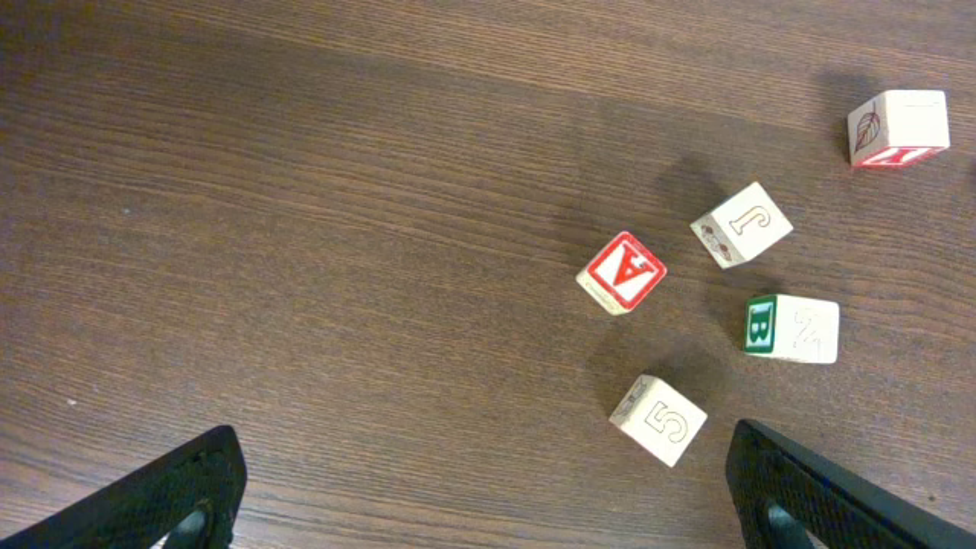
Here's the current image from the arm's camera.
From the wrist camera's view, which side of the pale block near (626, 272) faces away from the gripper: left or right? right
To nest the faintly marked block near (743, 226) onto the cube near (900, 122), which horizontal direction must the faintly marked block near (743, 226) move as the camera sees it: left or right? right
When the wrist drifts left in the image from above the pale block near (626, 272), is it going toward or away from the cube near (900, 122)? away from
Going by the picture, should the faintly marked block near (743, 226) be shifted right or left to make it more off-centre? right
